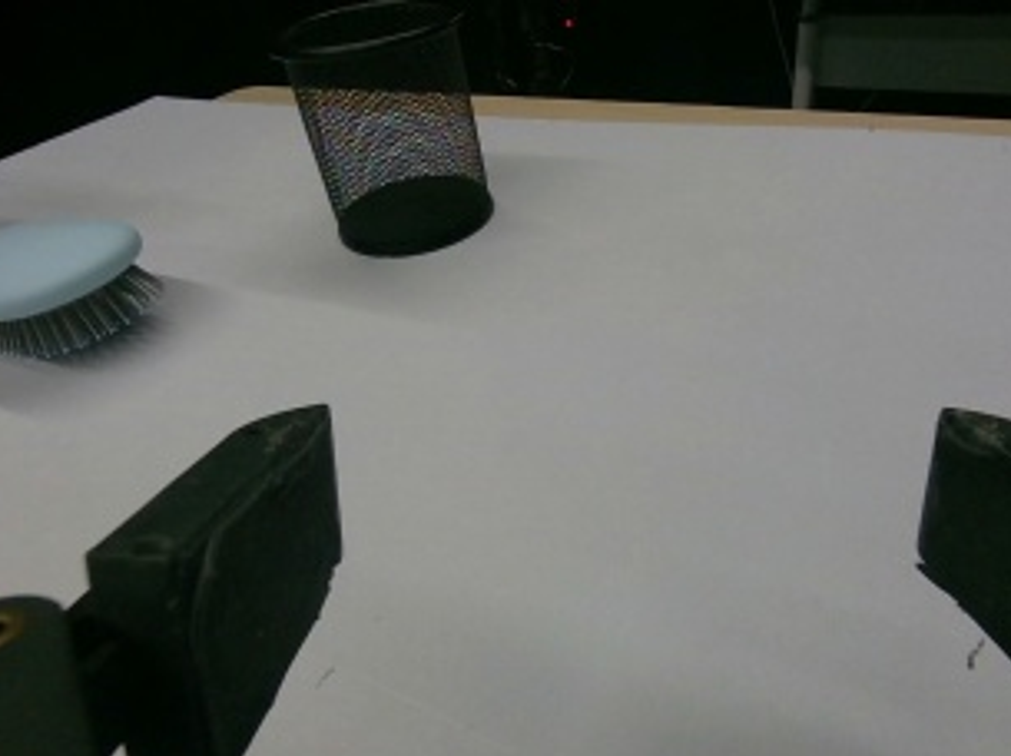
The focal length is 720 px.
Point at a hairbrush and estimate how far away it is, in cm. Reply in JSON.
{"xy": [41, 286], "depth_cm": 28.2}
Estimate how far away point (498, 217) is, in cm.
37.6
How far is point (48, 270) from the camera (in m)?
0.291
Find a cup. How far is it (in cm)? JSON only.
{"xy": [372, 61], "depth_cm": 29.6}
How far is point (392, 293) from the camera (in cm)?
32.9
